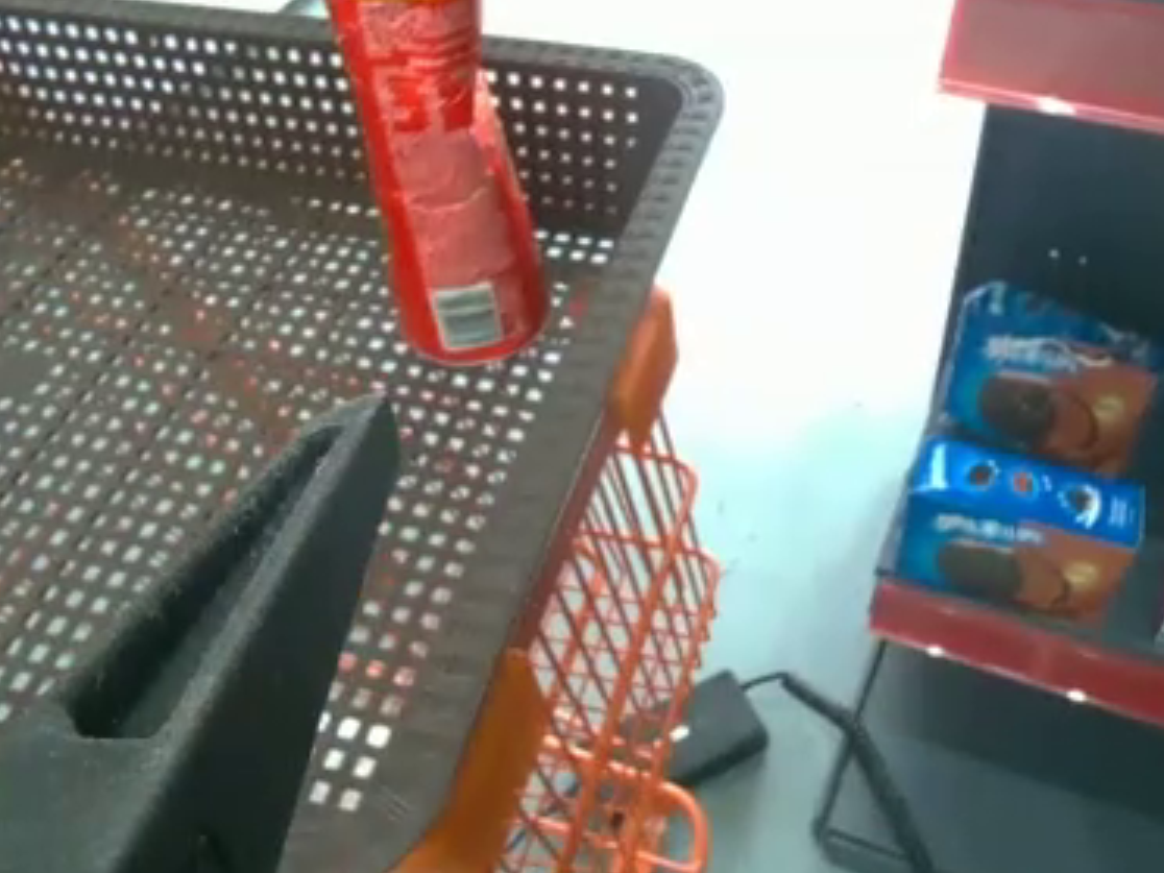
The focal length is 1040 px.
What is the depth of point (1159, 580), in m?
0.682
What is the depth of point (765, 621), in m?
1.320
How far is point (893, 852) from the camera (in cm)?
108.5
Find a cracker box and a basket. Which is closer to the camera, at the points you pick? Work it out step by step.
Cracker box: pixel (1021, 530), depth ≈ 65.4 cm
Basket: pixel (48, 251), depth ≈ 48.6 cm
Comparison: 48.6 < 65.4
Closer to the camera: basket
